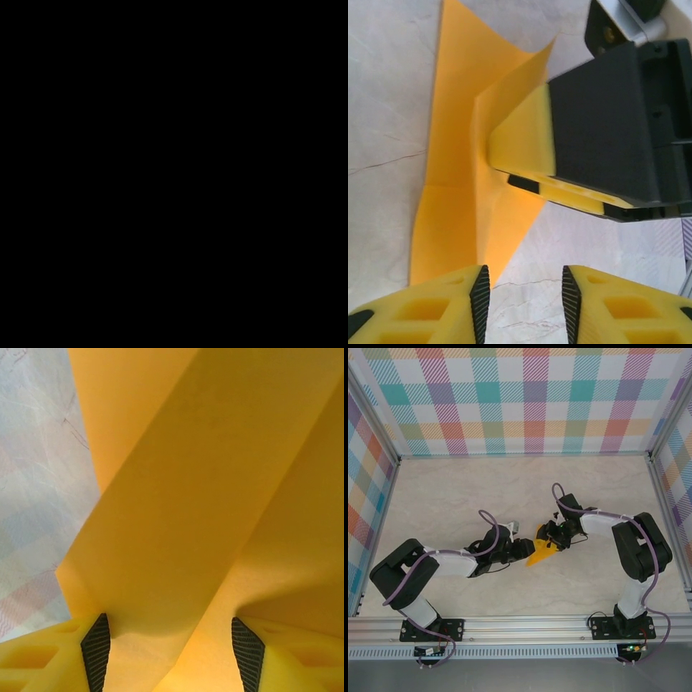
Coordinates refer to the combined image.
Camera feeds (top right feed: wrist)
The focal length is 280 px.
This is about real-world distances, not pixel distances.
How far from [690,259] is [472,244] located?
0.587 metres

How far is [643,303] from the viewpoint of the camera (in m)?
0.067

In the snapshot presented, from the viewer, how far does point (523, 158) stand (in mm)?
111

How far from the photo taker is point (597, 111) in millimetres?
99

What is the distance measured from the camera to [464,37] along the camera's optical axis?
0.152 metres

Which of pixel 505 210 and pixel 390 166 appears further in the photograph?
pixel 505 210

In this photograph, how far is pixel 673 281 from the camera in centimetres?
45.9

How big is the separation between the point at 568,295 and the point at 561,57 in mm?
198

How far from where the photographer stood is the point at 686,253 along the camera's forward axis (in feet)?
1.897

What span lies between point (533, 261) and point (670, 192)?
11.1cm

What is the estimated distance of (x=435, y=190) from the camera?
0.132 m

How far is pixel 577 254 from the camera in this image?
0.227 m

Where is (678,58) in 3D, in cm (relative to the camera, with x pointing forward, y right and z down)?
(10.5, 6.0, -4.3)

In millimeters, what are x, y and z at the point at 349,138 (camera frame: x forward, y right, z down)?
(106, -64, -13)

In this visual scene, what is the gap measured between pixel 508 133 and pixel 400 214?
5.7 cm

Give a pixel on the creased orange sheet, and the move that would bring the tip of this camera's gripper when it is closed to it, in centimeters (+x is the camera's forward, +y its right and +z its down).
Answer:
(452, 187), offset (4.6, -3.5, -2.8)

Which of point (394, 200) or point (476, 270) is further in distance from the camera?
point (394, 200)

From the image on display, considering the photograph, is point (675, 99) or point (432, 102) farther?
point (432, 102)
